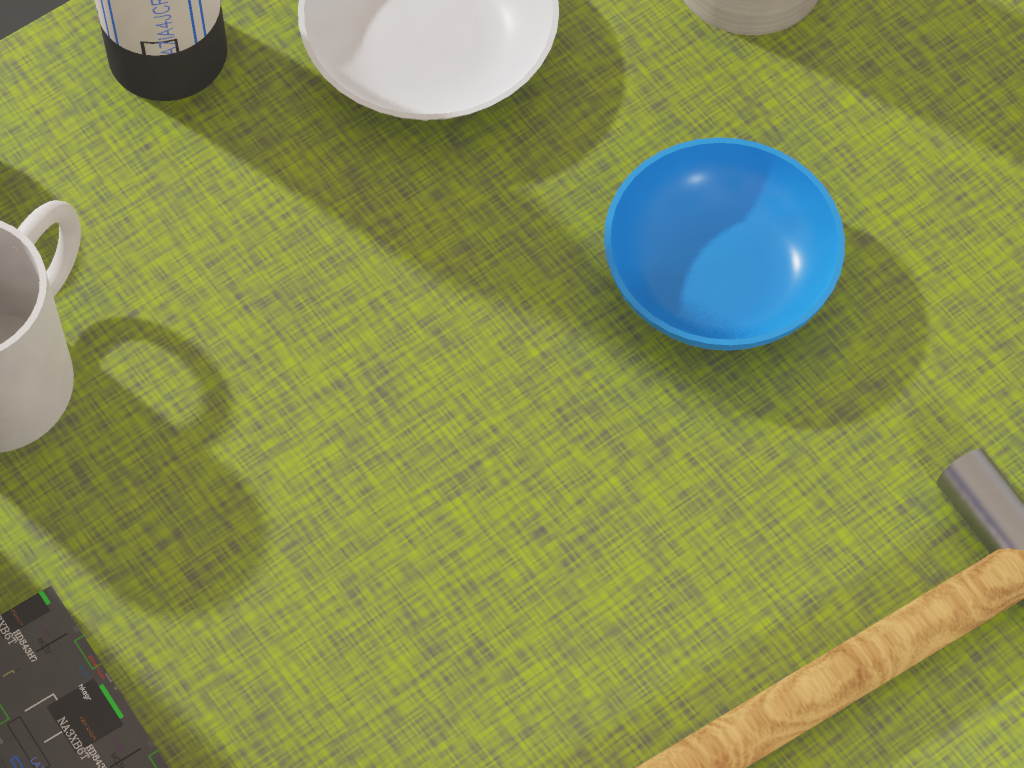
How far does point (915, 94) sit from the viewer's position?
1.39 metres

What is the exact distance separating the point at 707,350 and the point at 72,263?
301 millimetres

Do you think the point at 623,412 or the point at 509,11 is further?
the point at 509,11

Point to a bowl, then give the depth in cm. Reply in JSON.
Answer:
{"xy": [724, 243], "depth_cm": 134.2}

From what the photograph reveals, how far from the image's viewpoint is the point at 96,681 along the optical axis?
1.23 metres

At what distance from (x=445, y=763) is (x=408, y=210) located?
283 mm

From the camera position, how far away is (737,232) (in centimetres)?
134.5

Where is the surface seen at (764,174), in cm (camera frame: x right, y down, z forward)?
(12.1, -10.1, 134.2)

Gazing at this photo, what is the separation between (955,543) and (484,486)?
0.712 feet

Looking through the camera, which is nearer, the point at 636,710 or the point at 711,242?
the point at 636,710

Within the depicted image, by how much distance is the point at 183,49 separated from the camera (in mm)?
1349

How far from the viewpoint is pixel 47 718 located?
3.994 ft

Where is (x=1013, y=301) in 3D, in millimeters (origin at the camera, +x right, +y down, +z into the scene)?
(239, -39, 1333)

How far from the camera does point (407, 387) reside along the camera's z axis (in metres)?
1.31

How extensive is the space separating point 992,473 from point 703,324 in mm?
155

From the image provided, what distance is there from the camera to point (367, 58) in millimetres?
1391

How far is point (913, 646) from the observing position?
4.021ft

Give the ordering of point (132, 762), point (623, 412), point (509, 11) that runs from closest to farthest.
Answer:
1. point (132, 762)
2. point (623, 412)
3. point (509, 11)
